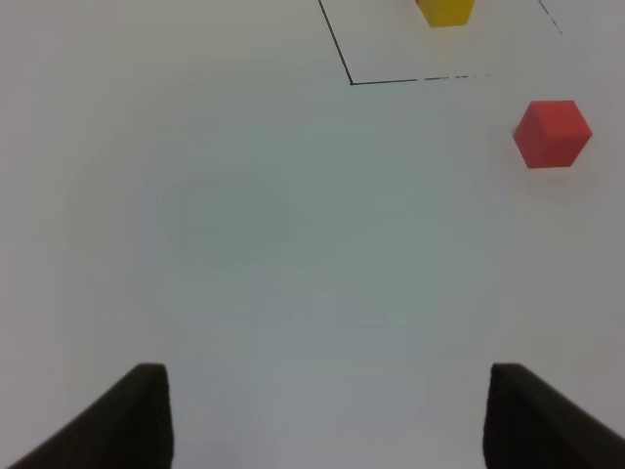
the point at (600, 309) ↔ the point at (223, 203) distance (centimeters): 26.5
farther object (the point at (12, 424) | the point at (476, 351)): point at (476, 351)
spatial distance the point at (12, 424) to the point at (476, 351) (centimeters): 26.2
